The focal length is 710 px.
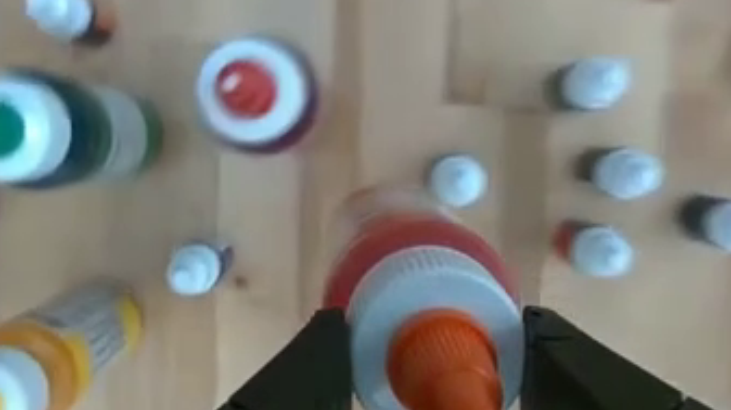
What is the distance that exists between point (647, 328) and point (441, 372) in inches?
8.87

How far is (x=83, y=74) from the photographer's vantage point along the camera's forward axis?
27.6cm

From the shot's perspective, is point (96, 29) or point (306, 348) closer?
point (306, 348)

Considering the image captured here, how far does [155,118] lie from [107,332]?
0.082 meters

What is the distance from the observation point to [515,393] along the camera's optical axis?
3.92 inches

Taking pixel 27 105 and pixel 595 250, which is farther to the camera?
pixel 595 250

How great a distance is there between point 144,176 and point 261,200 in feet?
0.153

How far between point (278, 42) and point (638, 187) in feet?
0.473

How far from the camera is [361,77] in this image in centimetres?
27.8

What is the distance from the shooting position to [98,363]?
0.235 meters

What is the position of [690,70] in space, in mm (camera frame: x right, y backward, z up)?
(130, -279, 53)

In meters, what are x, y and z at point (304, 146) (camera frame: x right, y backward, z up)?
(-0.024, -0.279, 0.023)

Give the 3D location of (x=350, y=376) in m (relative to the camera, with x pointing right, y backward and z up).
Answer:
(-0.002, -0.089, -0.022)

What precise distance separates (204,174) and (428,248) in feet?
0.614

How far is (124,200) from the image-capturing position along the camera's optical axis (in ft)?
0.918

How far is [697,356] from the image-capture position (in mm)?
287

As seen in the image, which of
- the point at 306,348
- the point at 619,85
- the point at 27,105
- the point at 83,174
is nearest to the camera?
the point at 306,348

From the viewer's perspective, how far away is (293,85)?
0.185 meters

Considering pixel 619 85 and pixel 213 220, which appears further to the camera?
pixel 213 220

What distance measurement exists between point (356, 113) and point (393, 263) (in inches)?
7.05

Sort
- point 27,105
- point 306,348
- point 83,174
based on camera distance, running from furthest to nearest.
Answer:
point 83,174, point 27,105, point 306,348

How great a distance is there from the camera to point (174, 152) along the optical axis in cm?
27.9

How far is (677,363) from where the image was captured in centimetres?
28.7
